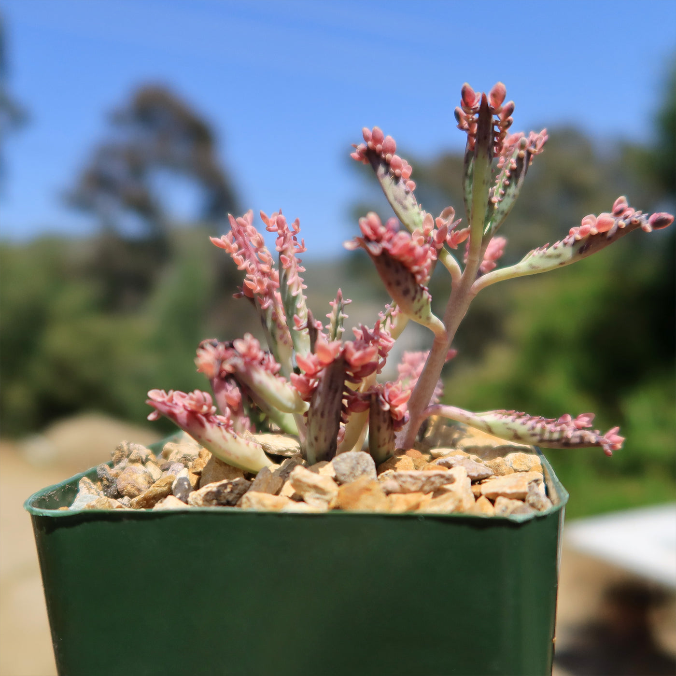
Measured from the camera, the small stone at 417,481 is 0.121 m away.
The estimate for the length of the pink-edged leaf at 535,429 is 0.027 m.
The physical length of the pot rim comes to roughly 0.065 m.
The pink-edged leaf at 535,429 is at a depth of 0.133 m.
